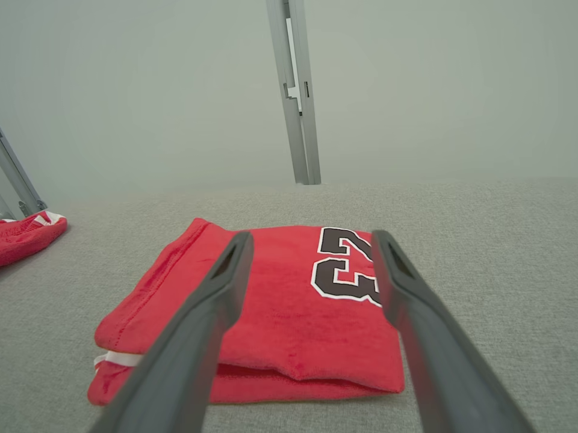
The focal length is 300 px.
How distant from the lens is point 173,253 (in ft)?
0.927

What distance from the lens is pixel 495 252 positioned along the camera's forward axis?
285 mm

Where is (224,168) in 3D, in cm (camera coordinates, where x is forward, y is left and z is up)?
(89.3, 18.9, 14.3)

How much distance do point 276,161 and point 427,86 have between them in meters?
0.418

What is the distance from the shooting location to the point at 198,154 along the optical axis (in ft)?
2.920

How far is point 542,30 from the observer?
54.8 centimetres

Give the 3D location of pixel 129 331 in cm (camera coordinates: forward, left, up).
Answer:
(20.9, 11.0, -8.0)

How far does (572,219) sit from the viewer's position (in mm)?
317

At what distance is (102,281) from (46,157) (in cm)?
97.1

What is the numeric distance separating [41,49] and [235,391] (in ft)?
3.576

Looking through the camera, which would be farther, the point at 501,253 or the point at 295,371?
the point at 501,253

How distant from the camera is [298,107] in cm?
74.9

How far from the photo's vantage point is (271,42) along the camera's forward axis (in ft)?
2.272

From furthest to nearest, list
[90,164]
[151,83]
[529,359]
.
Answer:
[90,164] → [151,83] → [529,359]

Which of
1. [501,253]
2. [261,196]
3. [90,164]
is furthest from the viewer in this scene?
[90,164]

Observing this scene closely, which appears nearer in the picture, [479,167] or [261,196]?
[261,196]

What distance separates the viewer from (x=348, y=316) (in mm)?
211

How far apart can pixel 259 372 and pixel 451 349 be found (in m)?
0.173

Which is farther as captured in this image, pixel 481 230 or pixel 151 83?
pixel 151 83

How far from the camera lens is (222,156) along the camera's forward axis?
0.874m

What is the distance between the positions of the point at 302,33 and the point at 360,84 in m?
0.173

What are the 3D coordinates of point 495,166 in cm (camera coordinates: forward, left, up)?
(69.8, -50.4, 12.3)

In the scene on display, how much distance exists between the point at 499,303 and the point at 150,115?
0.921 metres
